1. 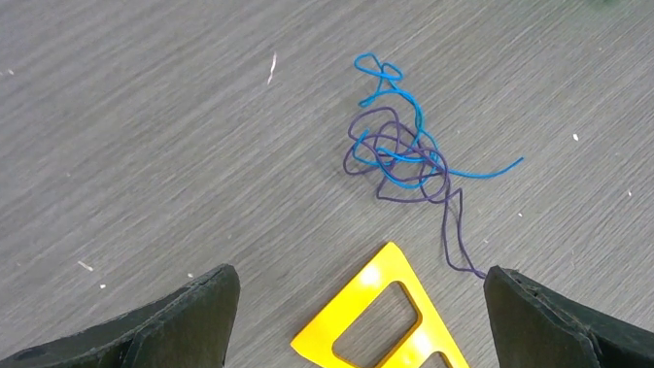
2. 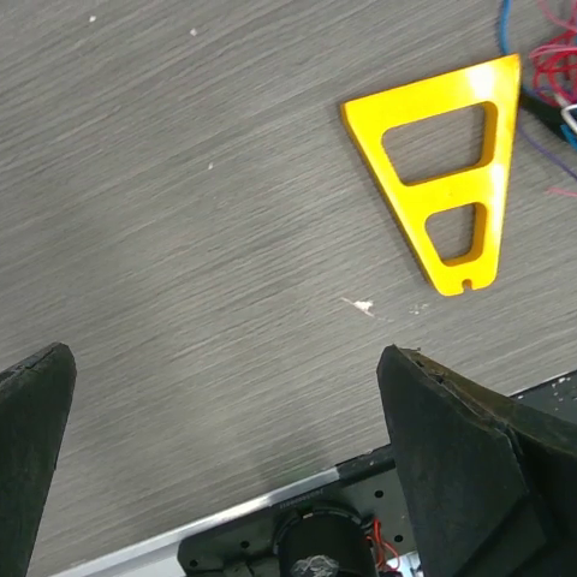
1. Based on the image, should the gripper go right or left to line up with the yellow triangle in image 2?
Right.
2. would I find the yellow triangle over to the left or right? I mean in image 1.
Right.
